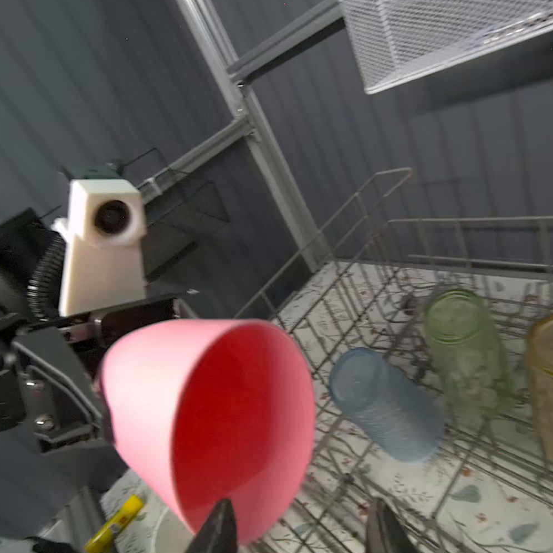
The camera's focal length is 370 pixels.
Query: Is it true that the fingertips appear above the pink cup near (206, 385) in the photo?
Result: No.
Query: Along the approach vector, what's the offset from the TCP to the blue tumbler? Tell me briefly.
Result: I'd say 22.0 centimetres.
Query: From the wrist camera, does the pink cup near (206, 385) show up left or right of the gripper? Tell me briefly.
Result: Left, judging by the image.
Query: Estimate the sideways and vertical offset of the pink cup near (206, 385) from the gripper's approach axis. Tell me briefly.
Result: Move 4.8 centimetres to the left and 4.0 centimetres down.
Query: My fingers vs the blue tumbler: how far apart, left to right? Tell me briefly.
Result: Around 7.7 centimetres to the right.
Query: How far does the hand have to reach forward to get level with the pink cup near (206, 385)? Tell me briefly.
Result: About 10.0 centimetres.
